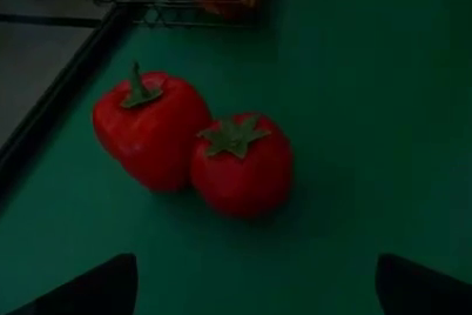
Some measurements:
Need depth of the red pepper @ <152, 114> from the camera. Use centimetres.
approximately 24 cm
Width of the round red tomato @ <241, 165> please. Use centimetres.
approximately 6 cm
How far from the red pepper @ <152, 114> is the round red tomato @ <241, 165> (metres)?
approximately 0.07 m
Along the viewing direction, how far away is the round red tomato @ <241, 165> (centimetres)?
approximately 22 cm
